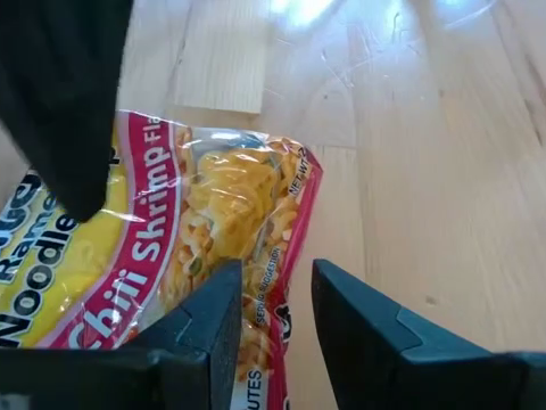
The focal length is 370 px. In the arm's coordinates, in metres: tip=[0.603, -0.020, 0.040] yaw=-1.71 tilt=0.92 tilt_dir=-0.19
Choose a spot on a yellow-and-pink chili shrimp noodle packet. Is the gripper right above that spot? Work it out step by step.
Yellow-and-pink chili shrimp noodle packet: at (148, 246)
Where the gripper would land: (273, 278)
Offset right in the picture: about -0.037 m
Offset up in the picture: about 0.005 m
Picture right, in the arm's axes = (cos(yaw), sin(yaw)) = (cos(-1.71), sin(-1.71)) = (-0.139, -0.990)
Picture up, in the arm's axes = (-sin(yaw), cos(yaw)) = (0.990, -0.139)
Move = offset right * picture right + offset up * picture up = -0.037 * (-0.139, -0.990) + 0.005 * (0.990, -0.139) = (0.010, 0.036) m
Goal = tip + move = (0.603, -0.020) + (0.010, 0.036) = (0.613, 0.016) m
Distance to move = sqrt(0.010^2 + 0.036^2) = 0.037 m
Lined up (within 0.02 m)? 0.037 >= 0.02, so no
